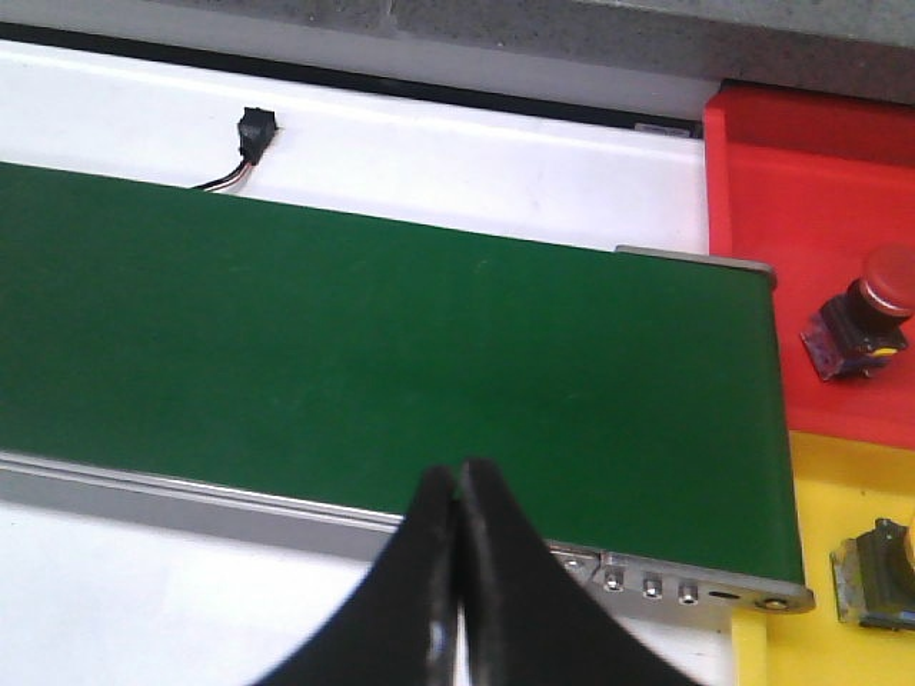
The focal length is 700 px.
Operator: From fingertips to the red button, what's the distance, in meters?
Robot: 0.310
Operator: Along the approach axis only, how far from the fingertips to the yellow tray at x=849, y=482, in meters?
Robot: 0.207
Operator: sideways offset the yellow tray vs gripper
Measure in meters.
Robot: right by 0.193
